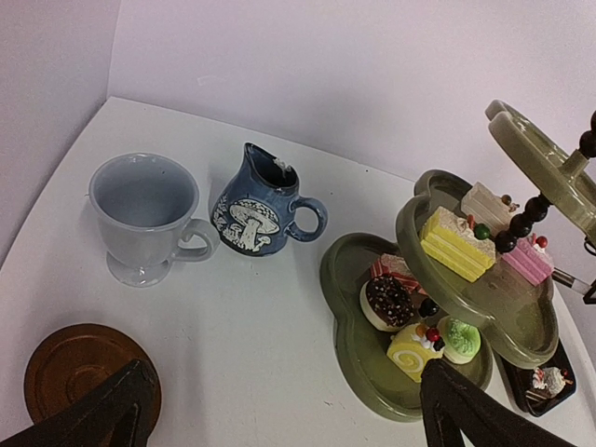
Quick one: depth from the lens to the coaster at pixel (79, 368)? Roughly 0.187 meters from the viewpoint.
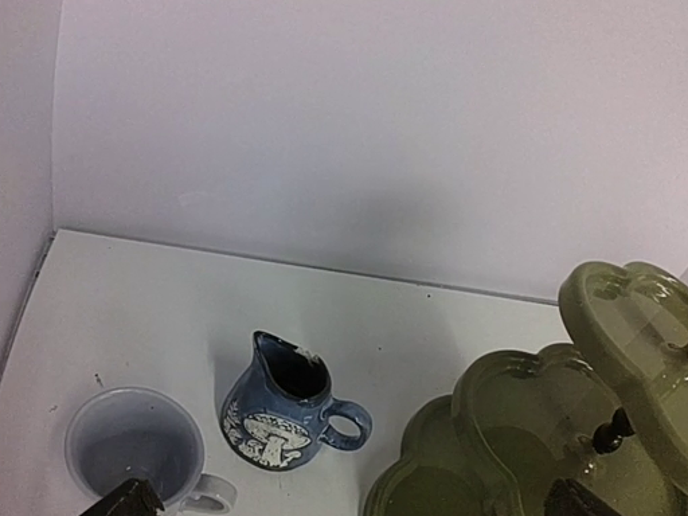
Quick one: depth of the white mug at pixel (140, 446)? Roughly 0.278 meters from the viewpoint.
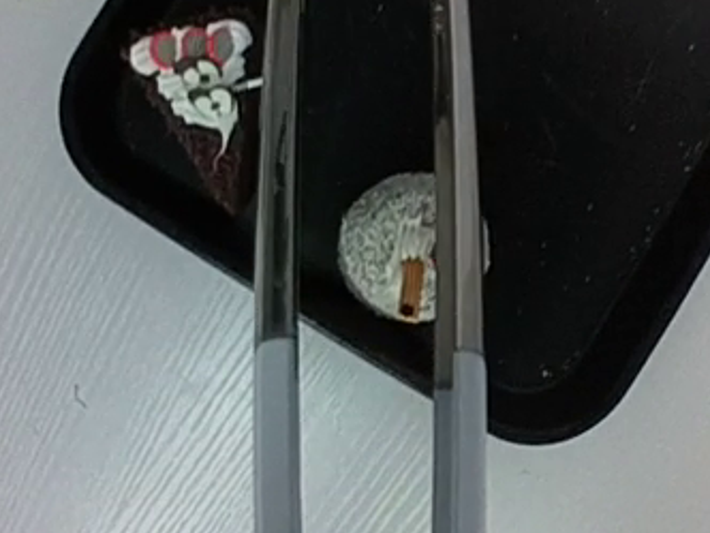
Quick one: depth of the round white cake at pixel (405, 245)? Roughly 0.250 meters from the viewpoint.
